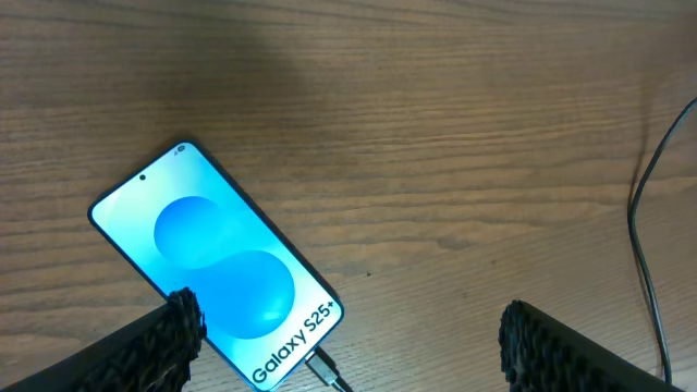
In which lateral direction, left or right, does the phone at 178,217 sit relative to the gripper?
Left, that's it.

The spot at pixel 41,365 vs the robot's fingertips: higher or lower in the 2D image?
The spot at pixel 41,365 is lower in the 2D image.

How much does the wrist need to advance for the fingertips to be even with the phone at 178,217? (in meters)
Approx. 0.12m.

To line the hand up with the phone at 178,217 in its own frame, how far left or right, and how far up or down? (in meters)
The gripper should go 0.11m to the left and 0.04m down.

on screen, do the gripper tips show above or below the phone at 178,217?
The gripper tips appear below the phone at 178,217 in the image.

